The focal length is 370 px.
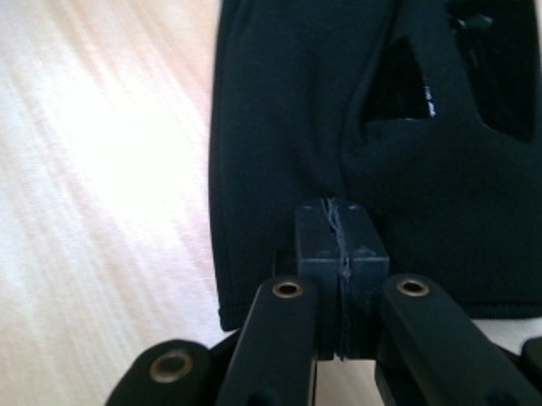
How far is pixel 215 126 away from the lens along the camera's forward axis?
0.126 meters

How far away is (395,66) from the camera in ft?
0.315

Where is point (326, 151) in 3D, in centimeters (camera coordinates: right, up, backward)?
(1.5, 1.4, -9.8)

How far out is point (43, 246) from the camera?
0.132 metres

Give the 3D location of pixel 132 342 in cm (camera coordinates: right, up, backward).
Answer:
(-4.4, -4.5, -12.1)

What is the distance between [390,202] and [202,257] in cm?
6.2

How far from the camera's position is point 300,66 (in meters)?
0.102

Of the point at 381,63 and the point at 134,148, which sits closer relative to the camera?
the point at 381,63

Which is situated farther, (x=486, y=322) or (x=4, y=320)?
(x=4, y=320)

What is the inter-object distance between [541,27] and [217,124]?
10.8 cm

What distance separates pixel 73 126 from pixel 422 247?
4.94 inches

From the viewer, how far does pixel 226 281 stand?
114 mm

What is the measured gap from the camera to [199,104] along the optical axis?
0.425 feet

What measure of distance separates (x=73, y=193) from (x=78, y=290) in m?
0.033

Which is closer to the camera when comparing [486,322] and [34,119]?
[486,322]

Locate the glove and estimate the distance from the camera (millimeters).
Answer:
[293, 110], 100 millimeters

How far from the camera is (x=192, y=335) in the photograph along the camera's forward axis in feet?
0.385

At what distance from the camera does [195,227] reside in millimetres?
123
